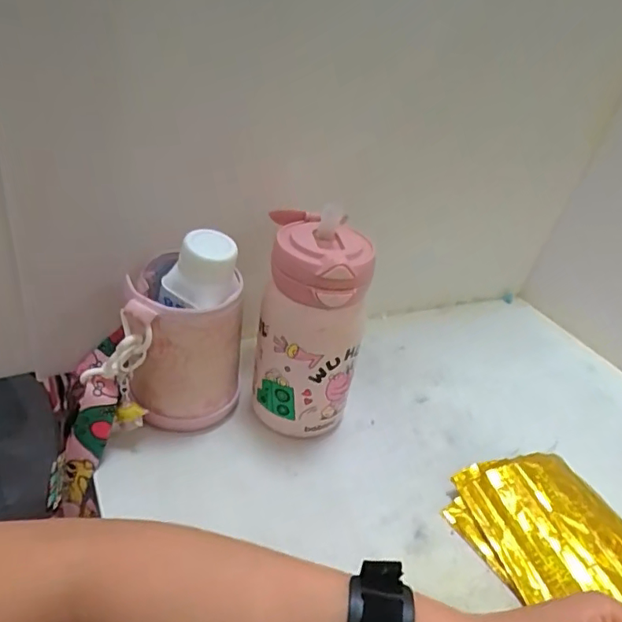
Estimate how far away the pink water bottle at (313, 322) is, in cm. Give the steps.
Endpoints: (327, 208), (303, 437)
Actual span ≈ 18.9 cm
Span in pixels = √((327 - 303)² + (437 - 208)²) = 230 px
Focal length ≈ 530 px
Depth = focal length × actual span / span in pixels = 530 × 18.9 / 230 = 43.6 cm
